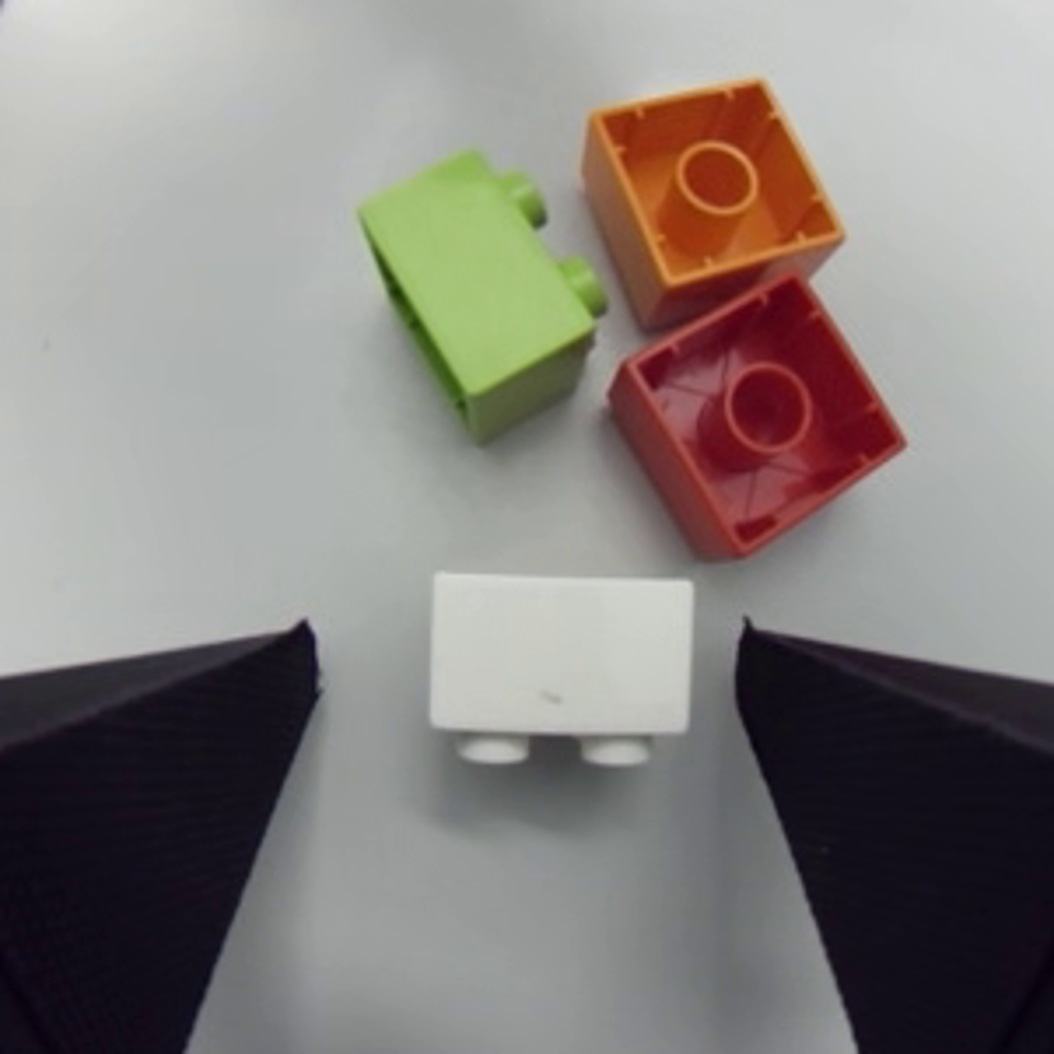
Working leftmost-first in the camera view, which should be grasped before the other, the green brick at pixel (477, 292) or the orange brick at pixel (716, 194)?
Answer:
the green brick
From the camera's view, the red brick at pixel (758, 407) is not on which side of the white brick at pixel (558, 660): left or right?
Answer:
left
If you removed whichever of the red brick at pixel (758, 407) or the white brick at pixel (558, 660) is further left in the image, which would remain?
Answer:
the red brick
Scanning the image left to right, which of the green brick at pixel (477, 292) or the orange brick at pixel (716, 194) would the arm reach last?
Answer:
the orange brick
